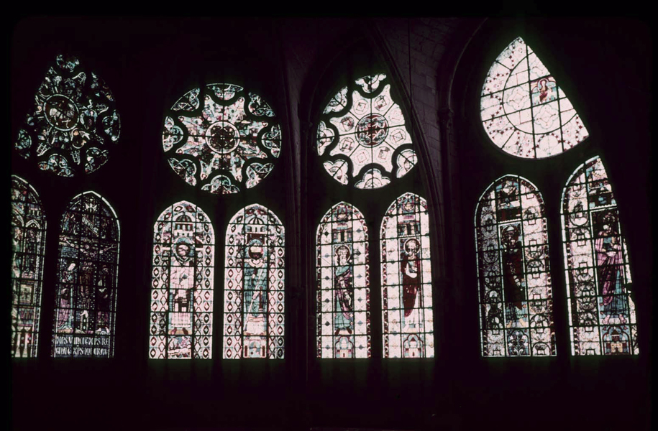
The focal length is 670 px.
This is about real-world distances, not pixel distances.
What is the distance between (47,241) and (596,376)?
9.89 meters

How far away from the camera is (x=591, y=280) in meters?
11.6

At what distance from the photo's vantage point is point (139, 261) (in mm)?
12531

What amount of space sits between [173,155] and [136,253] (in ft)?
8.76

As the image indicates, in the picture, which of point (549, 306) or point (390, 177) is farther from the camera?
point (390, 177)

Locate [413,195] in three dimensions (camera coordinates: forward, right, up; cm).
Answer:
(1381, 176, 42)

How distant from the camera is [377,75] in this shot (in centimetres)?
1473

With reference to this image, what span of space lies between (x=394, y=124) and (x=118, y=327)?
700cm

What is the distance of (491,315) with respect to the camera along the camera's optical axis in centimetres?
1259

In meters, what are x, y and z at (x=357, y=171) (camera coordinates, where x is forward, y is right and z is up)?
(14.48, 0.61, 0.96)

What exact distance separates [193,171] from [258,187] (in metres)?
1.43

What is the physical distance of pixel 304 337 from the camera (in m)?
13.0

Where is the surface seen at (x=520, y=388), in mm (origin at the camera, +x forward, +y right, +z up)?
(11891, 3413, -3099)

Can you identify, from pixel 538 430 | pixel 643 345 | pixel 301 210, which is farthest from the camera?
pixel 301 210

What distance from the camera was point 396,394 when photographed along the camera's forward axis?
12930 mm

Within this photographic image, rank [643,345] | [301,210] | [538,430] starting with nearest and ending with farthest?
[643,345], [538,430], [301,210]

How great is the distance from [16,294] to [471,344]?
8.15 m

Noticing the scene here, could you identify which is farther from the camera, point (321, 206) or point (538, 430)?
point (321, 206)

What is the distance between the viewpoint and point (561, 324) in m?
11.7

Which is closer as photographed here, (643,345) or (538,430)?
(643,345)

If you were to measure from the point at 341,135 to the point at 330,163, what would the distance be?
697mm

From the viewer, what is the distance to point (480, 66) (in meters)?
13.7

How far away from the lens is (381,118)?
1459 centimetres
